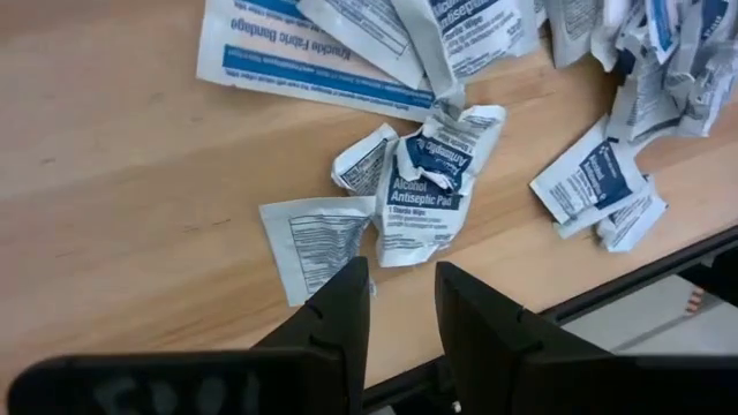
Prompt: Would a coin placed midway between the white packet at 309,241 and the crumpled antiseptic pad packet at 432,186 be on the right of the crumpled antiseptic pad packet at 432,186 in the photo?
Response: no

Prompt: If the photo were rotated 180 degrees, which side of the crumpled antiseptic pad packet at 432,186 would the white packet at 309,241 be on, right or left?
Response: right

